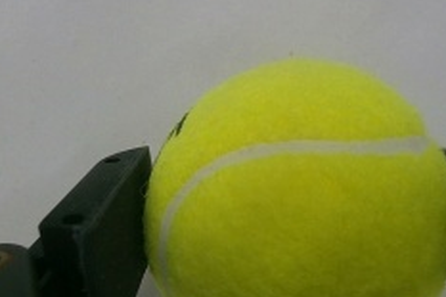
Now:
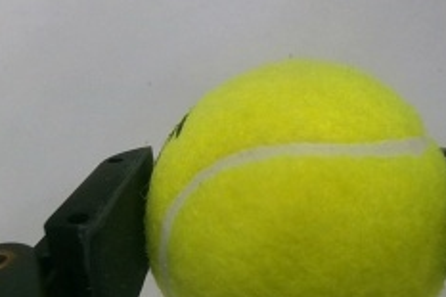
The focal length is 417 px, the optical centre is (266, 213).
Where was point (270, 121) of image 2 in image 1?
moved
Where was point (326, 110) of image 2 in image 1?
moved
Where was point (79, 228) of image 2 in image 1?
on the gripper
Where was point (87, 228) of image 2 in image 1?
on the gripper
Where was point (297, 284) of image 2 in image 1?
moved
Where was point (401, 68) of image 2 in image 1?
out of view
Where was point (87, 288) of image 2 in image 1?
on the gripper
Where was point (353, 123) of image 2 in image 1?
moved
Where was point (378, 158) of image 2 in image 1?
moved
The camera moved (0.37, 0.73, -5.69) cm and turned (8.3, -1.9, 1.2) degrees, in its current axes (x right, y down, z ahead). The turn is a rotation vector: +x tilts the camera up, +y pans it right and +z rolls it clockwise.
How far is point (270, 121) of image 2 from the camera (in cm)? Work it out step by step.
In image 1: it moved, so can't triangulate
Estimated depth ≈ 7.1 cm
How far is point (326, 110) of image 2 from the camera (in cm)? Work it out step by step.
In image 1: it moved, so can't triangulate
Estimated depth ≈ 7.1 cm
